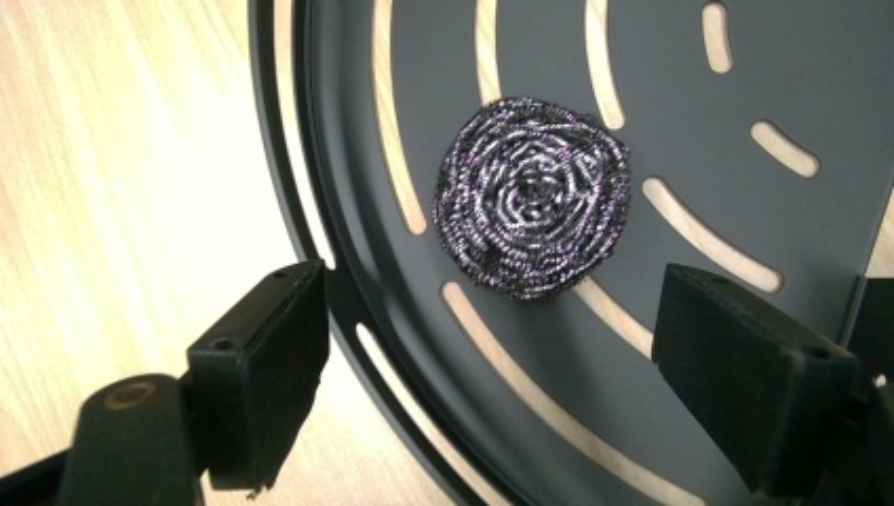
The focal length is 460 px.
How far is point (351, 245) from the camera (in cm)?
17.4
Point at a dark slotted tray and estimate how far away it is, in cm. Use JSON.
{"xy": [802, 95], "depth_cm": 15.5}
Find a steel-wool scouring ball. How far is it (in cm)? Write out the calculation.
Pixel: (534, 197)
Opposite edges: (495, 288), (566, 110)
Apparent size = sqrt((566 - 495)^2 + (288 - 110)^2) = 192 px
Actual size: about 5.6 cm
Depth = focal length * actual size / apparent size = 460 * 5.6 / 192 = 13.4 cm
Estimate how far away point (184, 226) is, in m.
0.186
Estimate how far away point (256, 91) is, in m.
0.178
